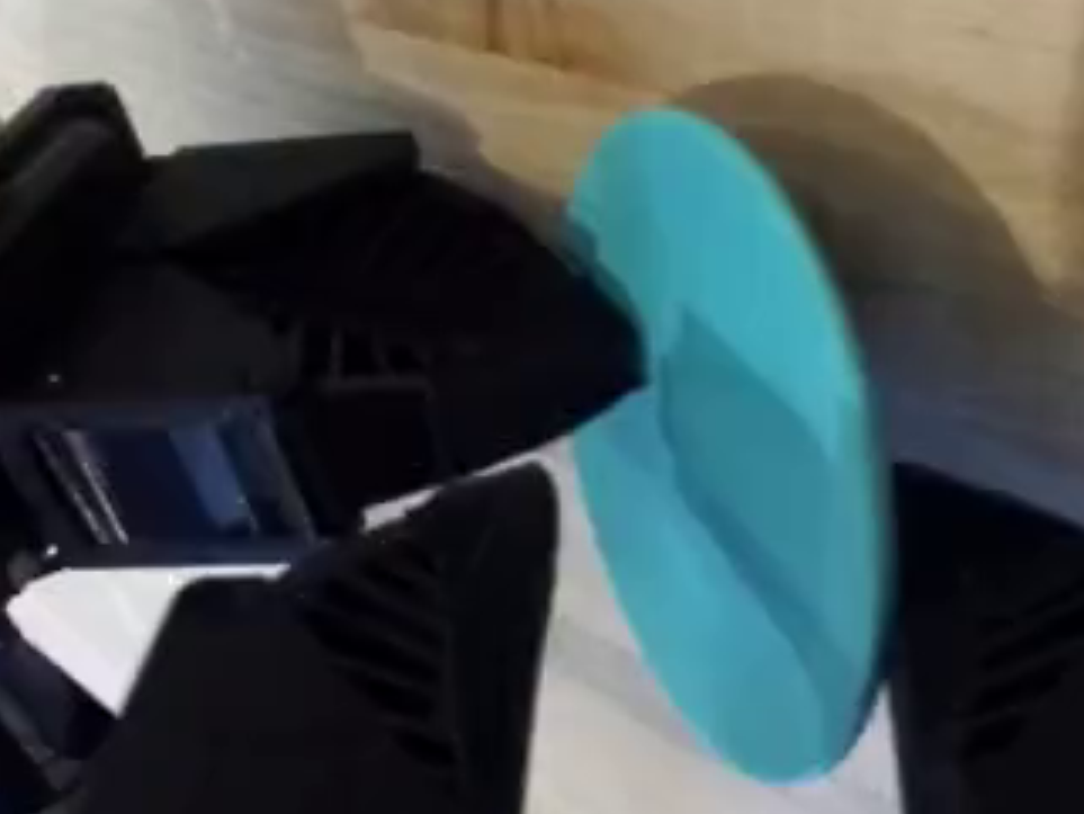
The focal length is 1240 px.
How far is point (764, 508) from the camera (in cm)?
19.8
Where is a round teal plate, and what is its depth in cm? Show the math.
Pixel: (731, 461)
Edges: (652, 113), (800, 776)
Apparent size = √((800 − 652)² + (776 − 113)²) = 679 px
Physical size ≈ 11.0 cm
Distance = focal length × physical size ÷ apparent size = 1240 × 11.0 ÷ 679 = 20.1 cm
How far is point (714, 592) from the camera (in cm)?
22.1
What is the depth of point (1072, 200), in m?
0.178
